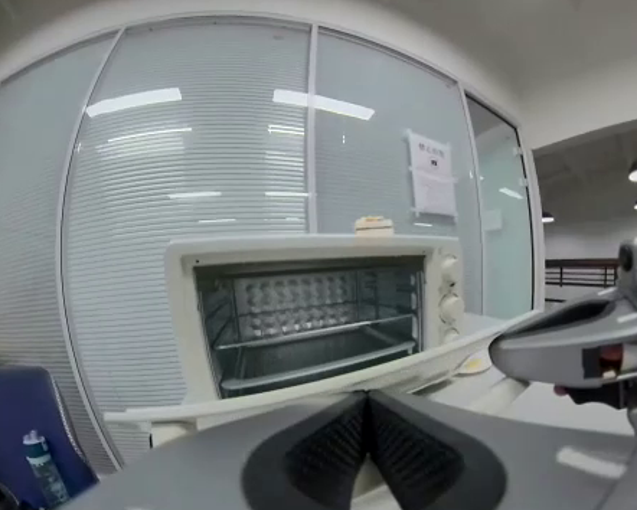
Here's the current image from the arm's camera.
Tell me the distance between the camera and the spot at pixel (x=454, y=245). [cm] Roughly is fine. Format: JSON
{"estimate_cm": 31}
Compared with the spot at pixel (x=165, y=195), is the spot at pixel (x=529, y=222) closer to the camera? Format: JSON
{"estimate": false}
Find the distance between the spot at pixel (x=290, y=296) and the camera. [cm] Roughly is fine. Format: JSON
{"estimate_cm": 48}
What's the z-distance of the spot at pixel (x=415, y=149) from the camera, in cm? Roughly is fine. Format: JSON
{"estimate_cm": 105}
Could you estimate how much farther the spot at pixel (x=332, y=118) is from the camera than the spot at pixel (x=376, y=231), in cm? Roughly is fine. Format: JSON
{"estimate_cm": 48}
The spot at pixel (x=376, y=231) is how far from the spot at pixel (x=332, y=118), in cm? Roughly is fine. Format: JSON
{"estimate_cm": 76}
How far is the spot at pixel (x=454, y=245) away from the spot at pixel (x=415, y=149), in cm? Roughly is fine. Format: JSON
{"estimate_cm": 96}
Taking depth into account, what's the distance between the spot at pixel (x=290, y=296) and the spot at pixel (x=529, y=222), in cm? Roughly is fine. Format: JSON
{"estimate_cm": 220}
